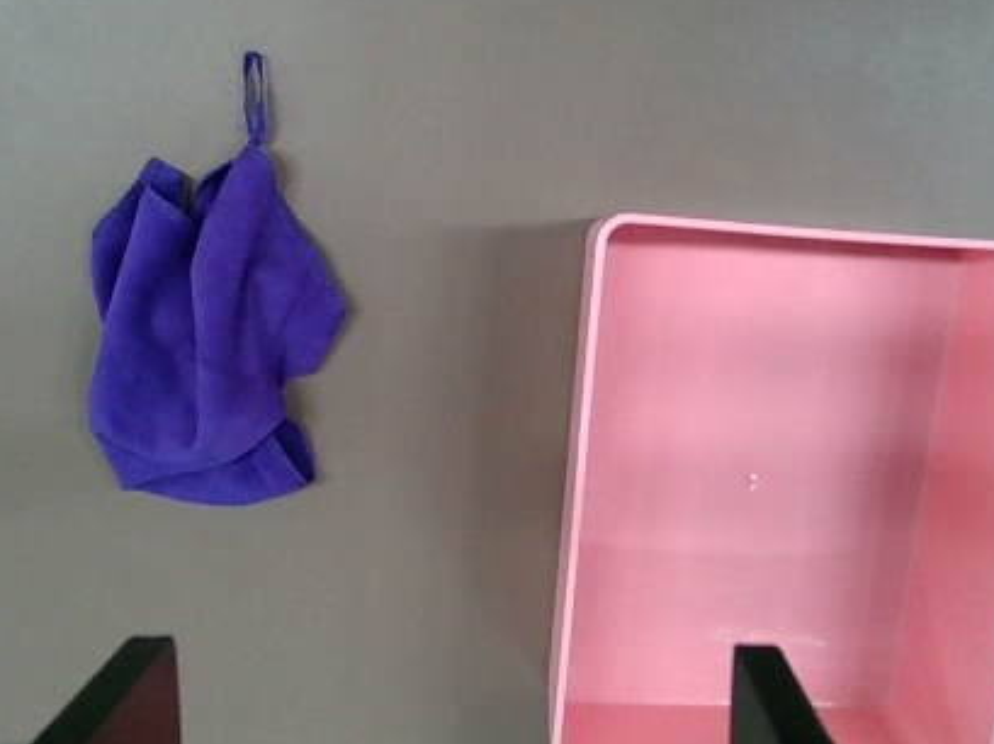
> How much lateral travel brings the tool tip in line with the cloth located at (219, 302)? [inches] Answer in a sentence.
The arm's lateral step to align the jaws with the cloth located at (219, 302) is 5.8 in to the left.
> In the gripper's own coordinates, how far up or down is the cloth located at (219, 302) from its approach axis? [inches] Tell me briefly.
Shift 1.2 in up.
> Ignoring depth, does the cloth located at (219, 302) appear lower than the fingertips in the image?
No.
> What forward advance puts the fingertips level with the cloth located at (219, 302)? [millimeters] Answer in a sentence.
In the pointing direction, the distance still to close between the jaws and the cloth located at (219, 302) is 337 mm.
